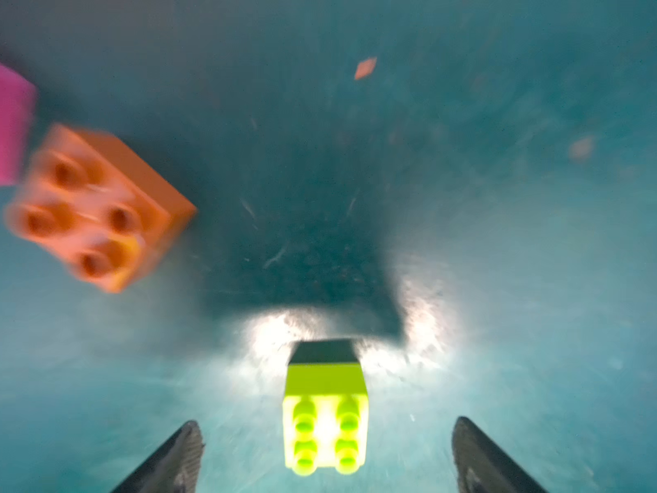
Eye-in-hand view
Q1. How far into the scene is the orange brick at (98, 209), counting from the camera?
A1. About 8.3 cm.

Q2. Determine the axial distance between the fingertips and the lime green brick at (322, 385).
A2. About 1.1 cm.

Q3. Please tell me if, in the camera image, the end effector must shift up or down to be aimed at the orange brick at (98, 209).
A3. Up.

Q4. Relative to the hand, does the orange brick at (98, 209) fall on the left or right?
A4. Left.

Q5. Compute the lateral displacement of the lime green brick at (322, 385) from the center of the fingertips.
A5. Left: 0.2 cm.

